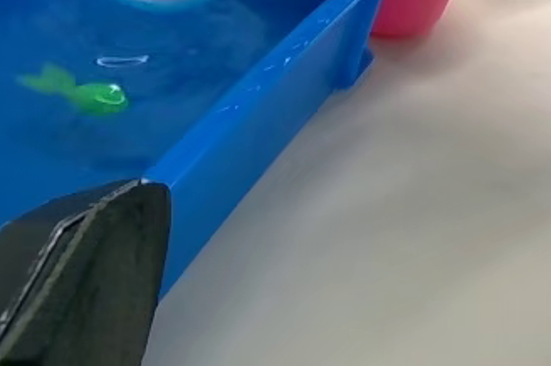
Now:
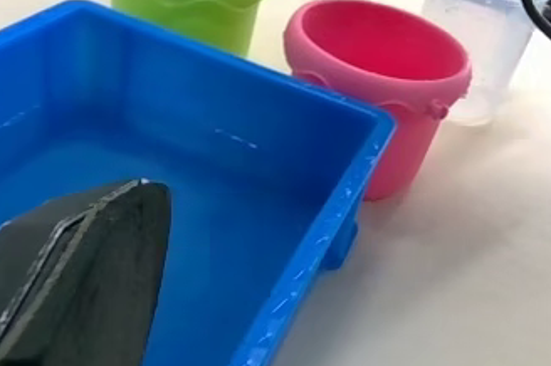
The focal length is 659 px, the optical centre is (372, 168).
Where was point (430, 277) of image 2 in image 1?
[440, 110]
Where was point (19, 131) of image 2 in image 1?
out of view
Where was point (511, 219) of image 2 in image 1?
[532, 71]
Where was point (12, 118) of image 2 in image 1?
out of view
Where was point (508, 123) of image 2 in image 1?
out of view
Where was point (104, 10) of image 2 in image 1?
out of view
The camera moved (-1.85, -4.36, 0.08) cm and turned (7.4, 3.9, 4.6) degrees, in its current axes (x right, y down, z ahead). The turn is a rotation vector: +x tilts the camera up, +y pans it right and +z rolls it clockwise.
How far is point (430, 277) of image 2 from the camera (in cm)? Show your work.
In image 1: (440, 110)
Lens distortion: small
Corrected for the turn = (440, 110) rotated by (-7.4, -3.9, -4.6) degrees = (393, 192)
Parallax in y = 192 - 277 = -85 px
Pixels from centre = 192 - 168 = 24 px
Depth = (focal length * move down - pixels from centre * move ahead) / parallax = (659 * (-4.36) - 24 * 0.08) / (-85) = (-2873.24 - 1.92) / (-85) = -2875.16 / (-85) = 33.8 cm
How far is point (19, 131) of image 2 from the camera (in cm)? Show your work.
In image 1: out of view, so can't triangulate
Depth by eye: about 31.4 cm
